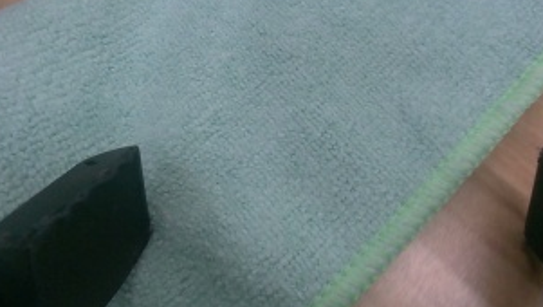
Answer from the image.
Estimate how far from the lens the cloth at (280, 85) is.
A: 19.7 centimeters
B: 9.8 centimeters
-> B
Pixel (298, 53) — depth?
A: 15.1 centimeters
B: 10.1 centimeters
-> B
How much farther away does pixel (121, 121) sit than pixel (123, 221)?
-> 2.0 centimeters
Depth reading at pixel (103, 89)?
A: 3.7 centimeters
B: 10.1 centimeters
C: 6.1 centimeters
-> B
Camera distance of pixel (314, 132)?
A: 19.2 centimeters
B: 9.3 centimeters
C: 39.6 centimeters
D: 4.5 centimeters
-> B
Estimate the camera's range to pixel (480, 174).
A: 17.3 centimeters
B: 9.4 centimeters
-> B
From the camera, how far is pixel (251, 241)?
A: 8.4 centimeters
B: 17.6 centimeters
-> A
